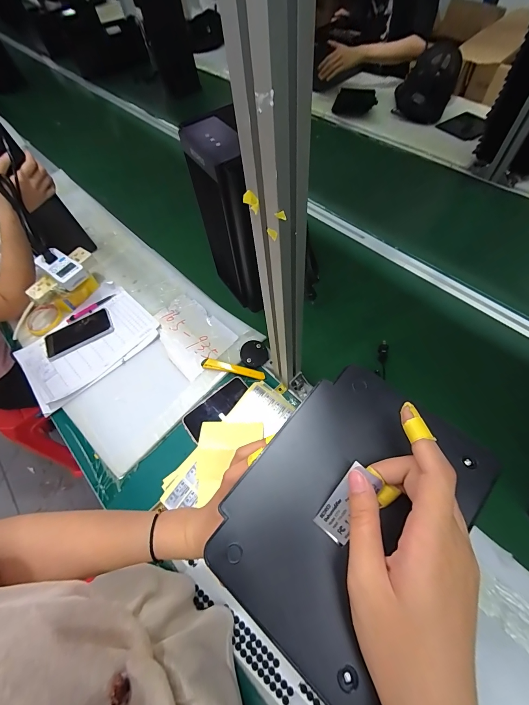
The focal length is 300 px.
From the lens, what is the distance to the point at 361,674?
0.18m

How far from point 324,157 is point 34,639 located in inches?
51.60

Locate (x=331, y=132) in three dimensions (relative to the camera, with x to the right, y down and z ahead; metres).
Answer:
(0.240, -0.793, 1.076)

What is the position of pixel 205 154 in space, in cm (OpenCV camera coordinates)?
(-9.4, -31.4, 47.4)

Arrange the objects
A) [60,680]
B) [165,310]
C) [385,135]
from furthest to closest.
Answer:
[385,135], [165,310], [60,680]

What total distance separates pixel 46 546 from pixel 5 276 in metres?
0.72

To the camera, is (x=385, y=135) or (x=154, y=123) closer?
(x=385, y=135)

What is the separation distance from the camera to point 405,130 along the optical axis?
1.04 meters

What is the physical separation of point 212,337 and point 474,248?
3.022 ft

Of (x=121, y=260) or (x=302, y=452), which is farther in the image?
(x=121, y=260)

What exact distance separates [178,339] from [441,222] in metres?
0.97

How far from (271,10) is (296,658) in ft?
1.21

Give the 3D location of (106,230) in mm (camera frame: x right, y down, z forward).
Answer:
(-499, -385, 949)

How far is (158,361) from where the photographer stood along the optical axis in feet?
2.28

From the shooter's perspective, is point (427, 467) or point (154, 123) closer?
point (427, 467)

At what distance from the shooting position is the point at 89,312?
773 millimetres

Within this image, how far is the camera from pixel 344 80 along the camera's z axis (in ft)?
4.07

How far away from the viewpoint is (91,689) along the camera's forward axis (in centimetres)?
21.6

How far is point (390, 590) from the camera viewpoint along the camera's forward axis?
16.2 centimetres

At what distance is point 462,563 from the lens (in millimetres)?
163

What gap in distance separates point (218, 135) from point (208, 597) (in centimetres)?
74.0

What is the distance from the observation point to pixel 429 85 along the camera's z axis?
1.02 meters

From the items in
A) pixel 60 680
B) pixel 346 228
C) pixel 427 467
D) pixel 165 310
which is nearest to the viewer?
pixel 427 467
